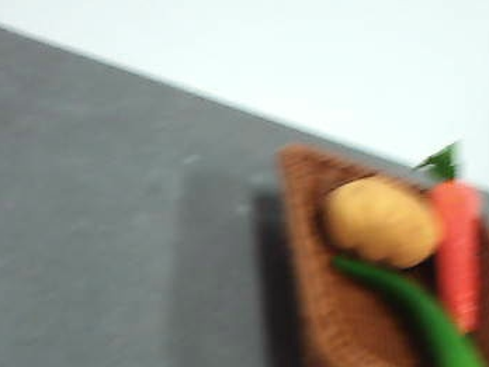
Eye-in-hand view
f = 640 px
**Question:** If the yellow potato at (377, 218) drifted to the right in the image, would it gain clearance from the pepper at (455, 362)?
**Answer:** no

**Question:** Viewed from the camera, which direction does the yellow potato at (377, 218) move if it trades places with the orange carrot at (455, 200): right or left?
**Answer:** right

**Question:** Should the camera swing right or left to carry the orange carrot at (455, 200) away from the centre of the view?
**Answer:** left

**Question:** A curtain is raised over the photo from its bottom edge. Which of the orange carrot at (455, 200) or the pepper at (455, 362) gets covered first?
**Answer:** the pepper

